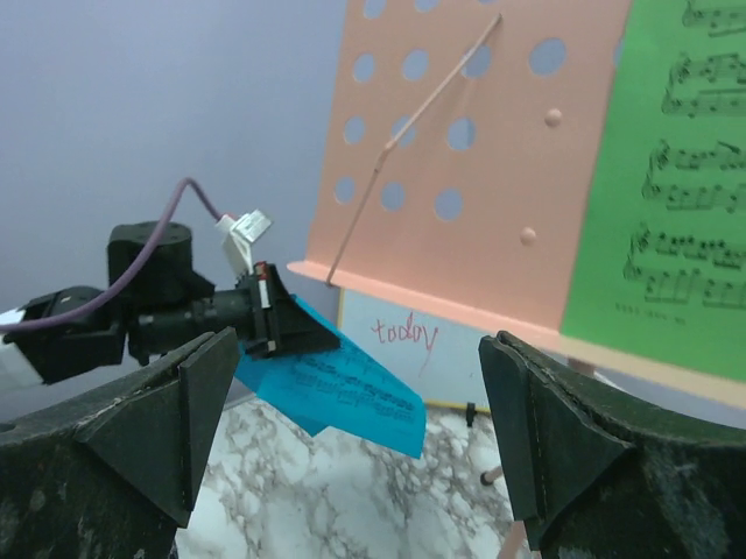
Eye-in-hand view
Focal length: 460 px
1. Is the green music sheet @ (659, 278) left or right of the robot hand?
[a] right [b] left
a
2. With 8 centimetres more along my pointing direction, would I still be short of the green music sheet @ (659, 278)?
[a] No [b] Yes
a
